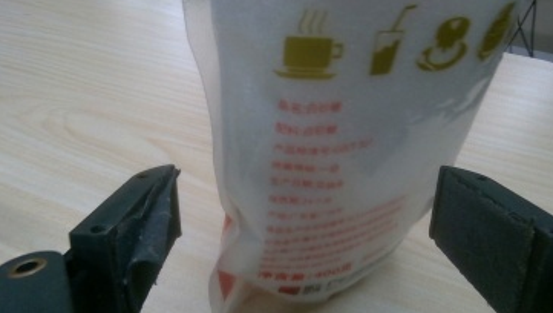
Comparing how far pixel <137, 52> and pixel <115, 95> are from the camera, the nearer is pixel <115, 95>.
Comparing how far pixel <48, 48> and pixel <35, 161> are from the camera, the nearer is pixel <35, 161>.
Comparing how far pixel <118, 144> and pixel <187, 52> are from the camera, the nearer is pixel <118, 144>.
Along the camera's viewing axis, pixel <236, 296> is 14.4cm out.
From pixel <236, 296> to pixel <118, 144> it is 14.2cm.
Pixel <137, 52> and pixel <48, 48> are 8.4cm apart.
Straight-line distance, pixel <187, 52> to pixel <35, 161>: 18.5cm.
